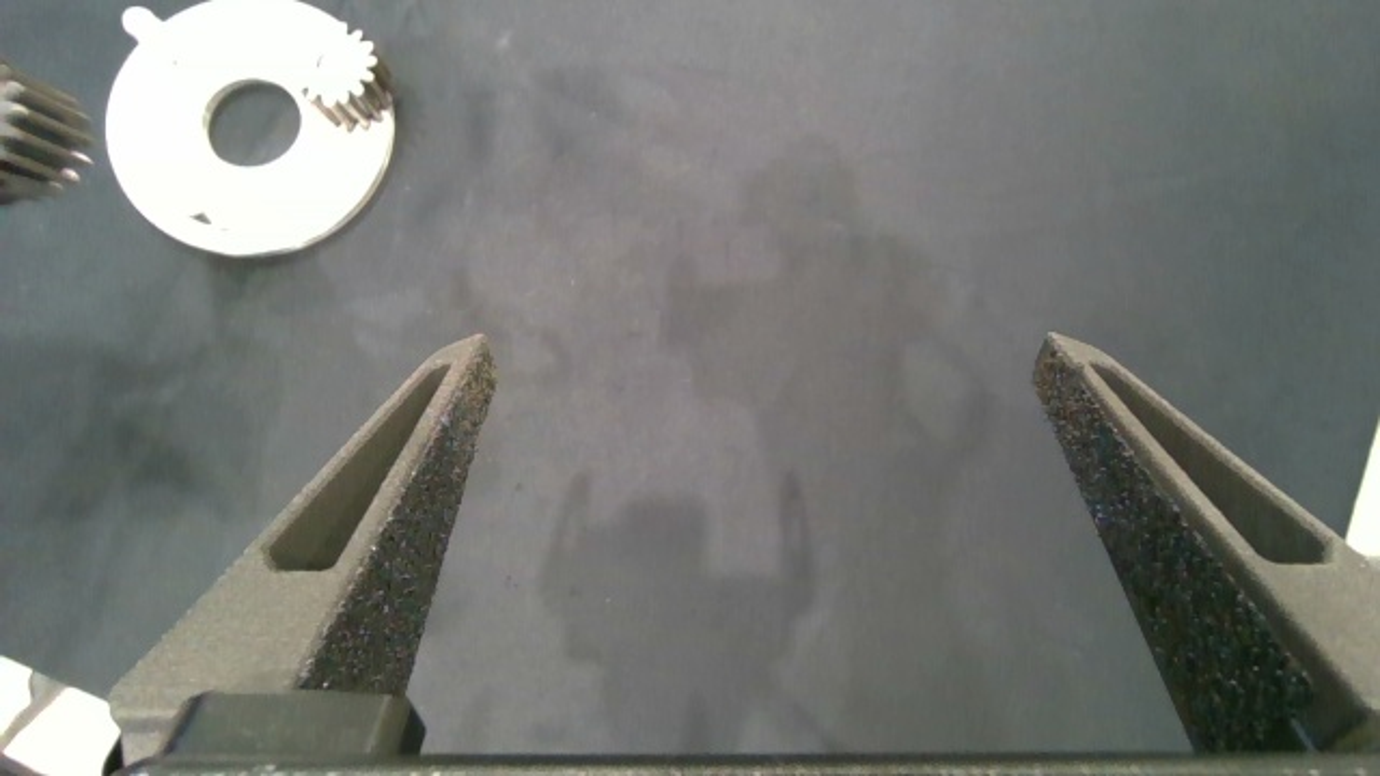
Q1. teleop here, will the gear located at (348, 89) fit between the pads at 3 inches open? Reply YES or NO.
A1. YES.

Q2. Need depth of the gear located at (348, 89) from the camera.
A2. 34.0 centimetres.

